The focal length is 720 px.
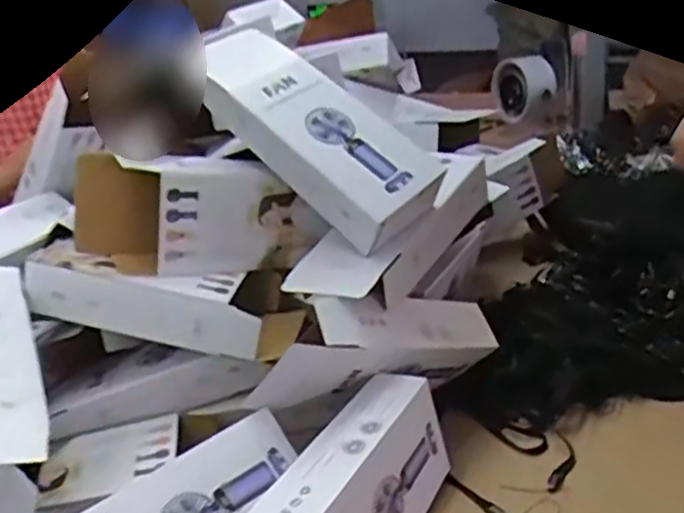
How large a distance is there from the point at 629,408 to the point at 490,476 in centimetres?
18.4

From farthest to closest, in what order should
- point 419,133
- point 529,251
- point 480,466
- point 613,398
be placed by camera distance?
point 529,251 → point 419,133 → point 613,398 → point 480,466

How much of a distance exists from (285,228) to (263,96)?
144 mm

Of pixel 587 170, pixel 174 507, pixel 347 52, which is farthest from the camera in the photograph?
pixel 587 170

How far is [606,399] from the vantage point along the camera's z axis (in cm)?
73.5

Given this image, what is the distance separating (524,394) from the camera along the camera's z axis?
741mm

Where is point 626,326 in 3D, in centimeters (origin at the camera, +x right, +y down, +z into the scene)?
(33.1, 8.1, 83.2)

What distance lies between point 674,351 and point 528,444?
217 mm

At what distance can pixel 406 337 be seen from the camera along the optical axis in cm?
66.5

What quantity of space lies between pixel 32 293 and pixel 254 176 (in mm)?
235

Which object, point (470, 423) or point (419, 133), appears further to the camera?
point (419, 133)

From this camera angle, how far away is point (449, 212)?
740 millimetres

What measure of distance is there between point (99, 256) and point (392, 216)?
283mm

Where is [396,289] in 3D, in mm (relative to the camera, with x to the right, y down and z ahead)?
(50, 30, 659)

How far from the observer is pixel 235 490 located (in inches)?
22.70

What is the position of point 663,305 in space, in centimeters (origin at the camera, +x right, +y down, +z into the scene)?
(38.9, 5.9, 86.5)

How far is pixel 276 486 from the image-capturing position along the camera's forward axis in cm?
53.4

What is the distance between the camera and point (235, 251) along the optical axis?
71.2 centimetres

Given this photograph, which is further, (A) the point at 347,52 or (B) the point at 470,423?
(A) the point at 347,52

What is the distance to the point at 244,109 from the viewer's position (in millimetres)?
668

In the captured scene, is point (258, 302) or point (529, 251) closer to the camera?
point (258, 302)

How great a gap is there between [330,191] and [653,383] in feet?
1.314

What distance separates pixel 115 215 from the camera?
67.5cm
